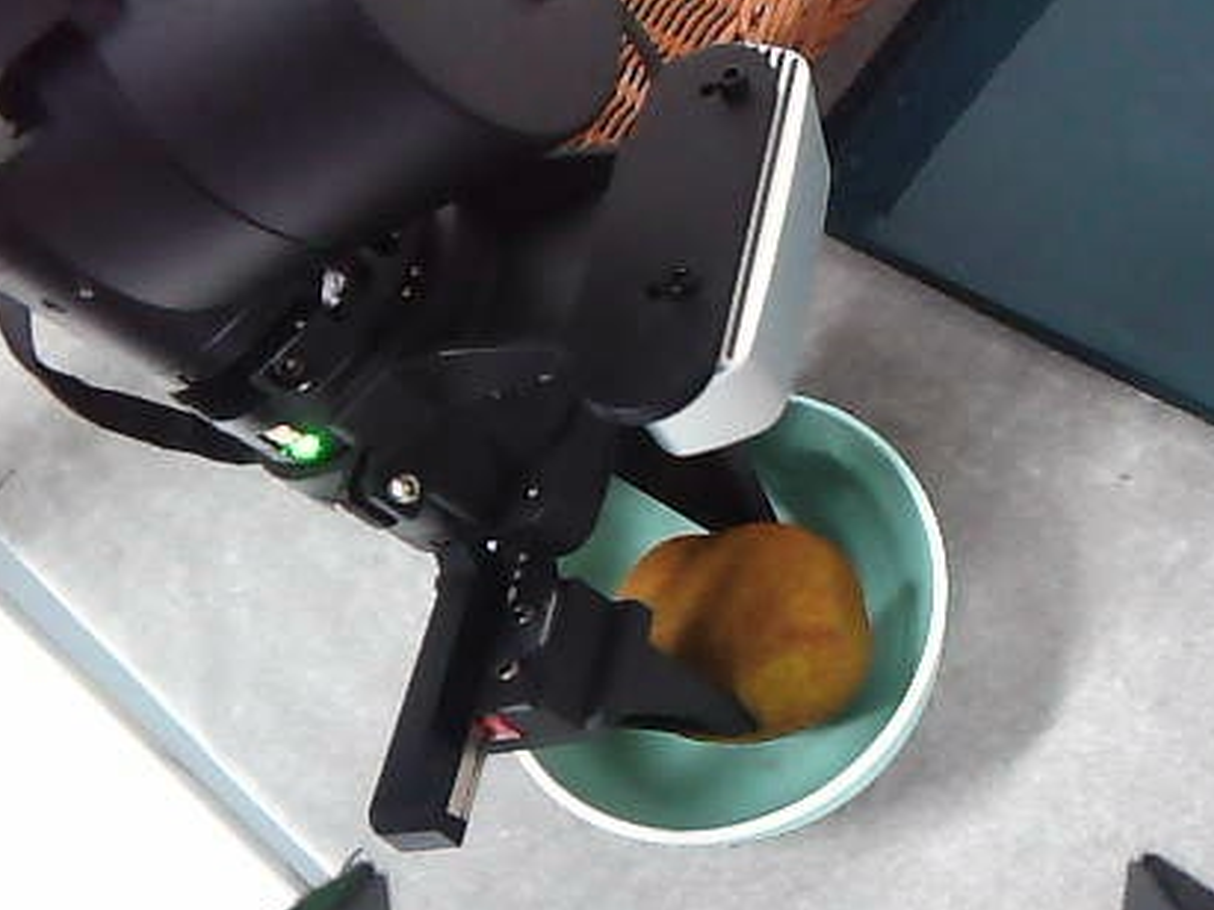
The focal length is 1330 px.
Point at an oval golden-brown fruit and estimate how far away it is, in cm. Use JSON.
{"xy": [754, 604], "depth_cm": 32.0}
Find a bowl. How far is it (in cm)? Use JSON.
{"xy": [657, 787], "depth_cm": 34.4}
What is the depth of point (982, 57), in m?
0.43
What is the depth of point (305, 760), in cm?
41.2
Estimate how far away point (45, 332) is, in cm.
20.7
